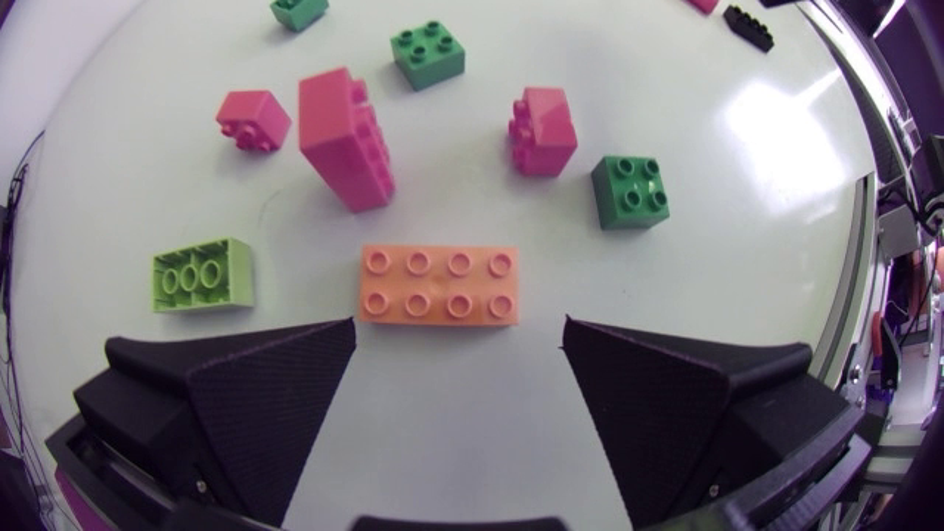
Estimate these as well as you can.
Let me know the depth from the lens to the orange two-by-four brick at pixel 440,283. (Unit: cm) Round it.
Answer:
13 centimeters.
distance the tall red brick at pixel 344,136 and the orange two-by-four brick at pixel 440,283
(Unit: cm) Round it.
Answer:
6 centimeters.
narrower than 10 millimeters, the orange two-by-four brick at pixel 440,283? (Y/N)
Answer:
N.
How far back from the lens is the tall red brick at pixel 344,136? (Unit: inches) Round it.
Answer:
4 inches.
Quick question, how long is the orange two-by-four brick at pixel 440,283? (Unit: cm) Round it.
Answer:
6 centimeters.
